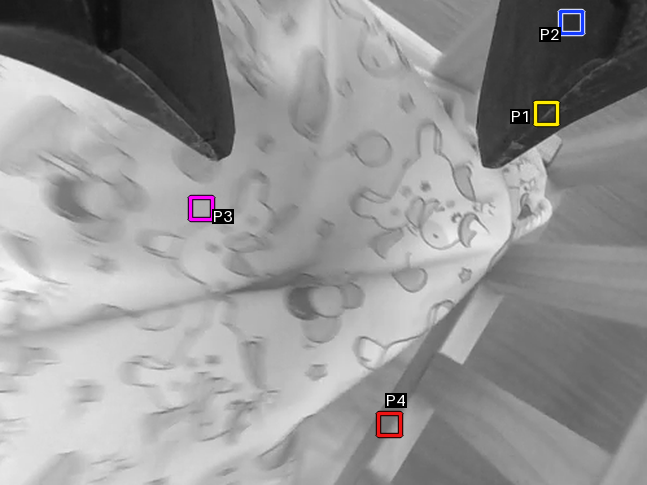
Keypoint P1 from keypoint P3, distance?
5.5 in.
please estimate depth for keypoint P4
12.2 in.
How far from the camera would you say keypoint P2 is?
3.4 in.
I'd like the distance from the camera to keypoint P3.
8.3 in.
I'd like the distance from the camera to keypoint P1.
4.0 in.
